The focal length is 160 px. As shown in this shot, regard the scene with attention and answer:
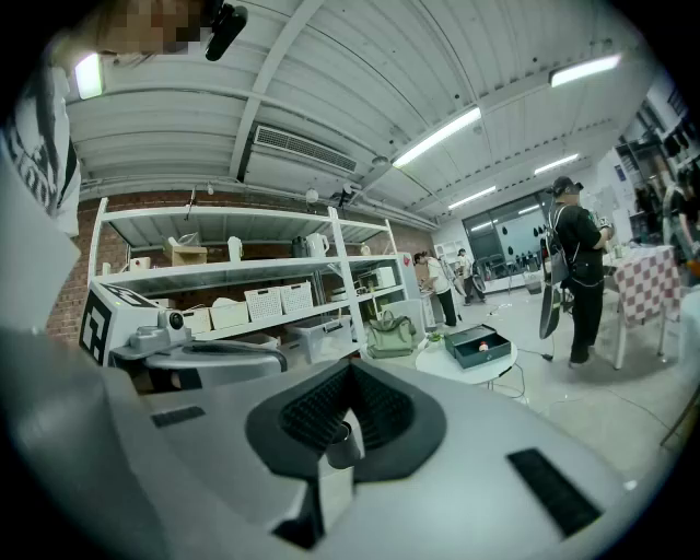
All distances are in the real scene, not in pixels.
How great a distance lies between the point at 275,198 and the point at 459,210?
515.7cm

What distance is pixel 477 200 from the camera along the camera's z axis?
3985mm

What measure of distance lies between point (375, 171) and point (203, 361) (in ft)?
9.185

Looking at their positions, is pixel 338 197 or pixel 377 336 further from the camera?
pixel 338 197

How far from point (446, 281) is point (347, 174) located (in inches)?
95.34

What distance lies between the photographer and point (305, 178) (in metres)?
1.837

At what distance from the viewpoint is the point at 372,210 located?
2819mm

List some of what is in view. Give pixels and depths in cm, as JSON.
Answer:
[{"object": "box", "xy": [479, 341], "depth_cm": 64.3}]

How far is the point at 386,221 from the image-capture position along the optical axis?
2.259 meters

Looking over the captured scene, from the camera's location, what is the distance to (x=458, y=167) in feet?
8.061

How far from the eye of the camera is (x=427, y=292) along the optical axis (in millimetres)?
2960

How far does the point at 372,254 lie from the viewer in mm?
2922

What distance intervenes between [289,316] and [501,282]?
17.278ft

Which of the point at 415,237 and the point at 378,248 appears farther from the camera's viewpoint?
the point at 415,237

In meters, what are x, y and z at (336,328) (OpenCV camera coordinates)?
(-0.108, 0.404, 1.261)

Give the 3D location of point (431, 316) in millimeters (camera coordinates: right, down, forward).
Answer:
(1461, 710, 2759)

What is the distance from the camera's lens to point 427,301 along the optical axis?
2.752 m

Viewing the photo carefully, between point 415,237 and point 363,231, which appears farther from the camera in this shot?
point 415,237
